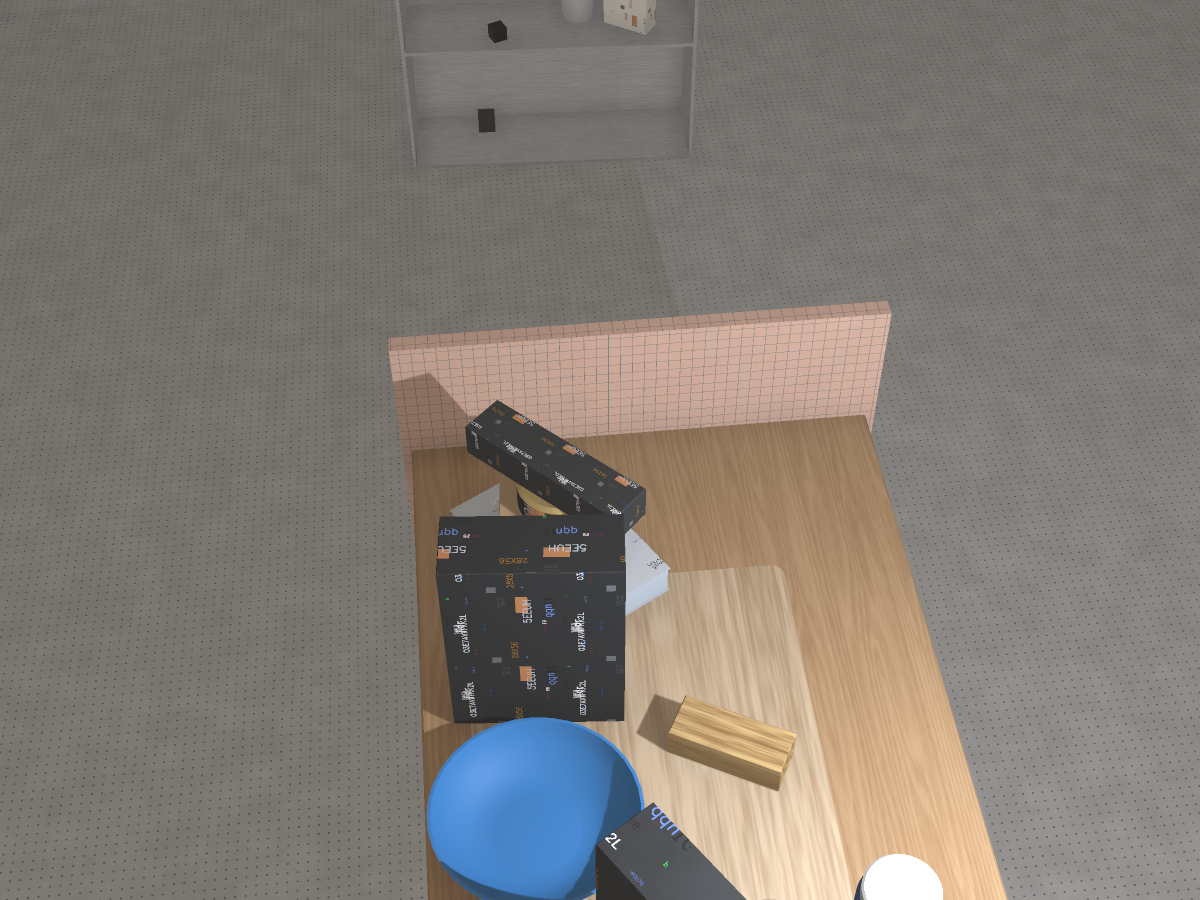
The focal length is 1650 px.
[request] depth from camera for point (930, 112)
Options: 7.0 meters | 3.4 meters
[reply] 3.4 meters
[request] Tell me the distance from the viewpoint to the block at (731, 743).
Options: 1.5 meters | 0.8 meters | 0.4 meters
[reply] 1.5 meters
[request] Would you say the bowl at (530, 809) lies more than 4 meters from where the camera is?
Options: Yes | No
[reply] No
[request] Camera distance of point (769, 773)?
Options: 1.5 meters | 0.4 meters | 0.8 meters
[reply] 1.5 meters
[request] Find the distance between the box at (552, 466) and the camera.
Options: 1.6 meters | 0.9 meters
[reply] 1.6 meters
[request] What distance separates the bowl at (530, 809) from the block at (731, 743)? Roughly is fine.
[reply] 0.2 meters
